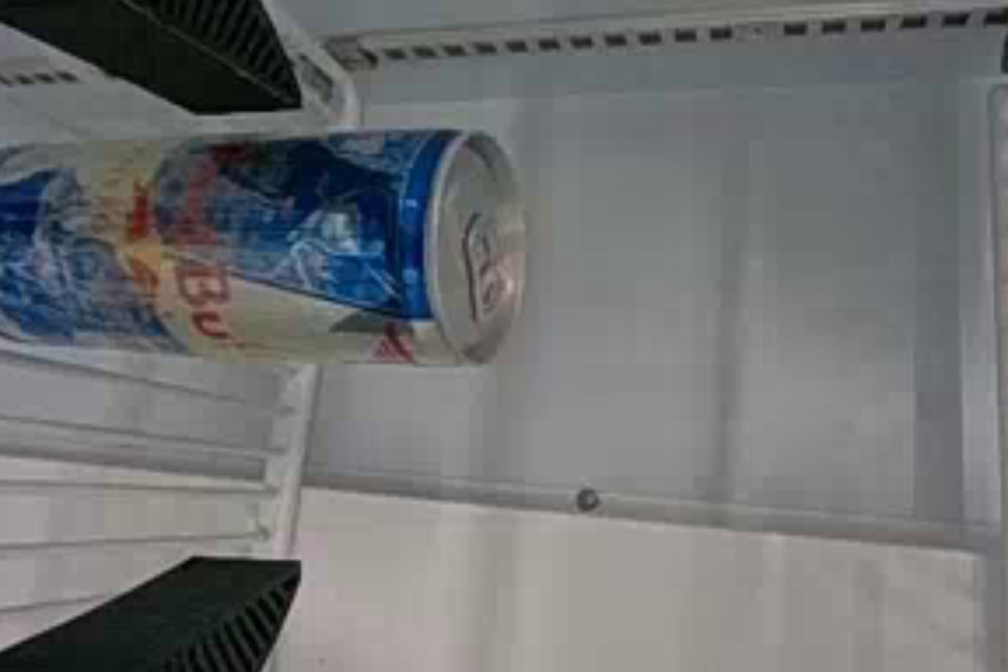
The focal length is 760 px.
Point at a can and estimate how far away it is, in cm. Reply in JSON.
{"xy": [313, 250], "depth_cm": 15.1}
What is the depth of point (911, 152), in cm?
31.0
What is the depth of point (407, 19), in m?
0.312
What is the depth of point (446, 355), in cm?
16.0
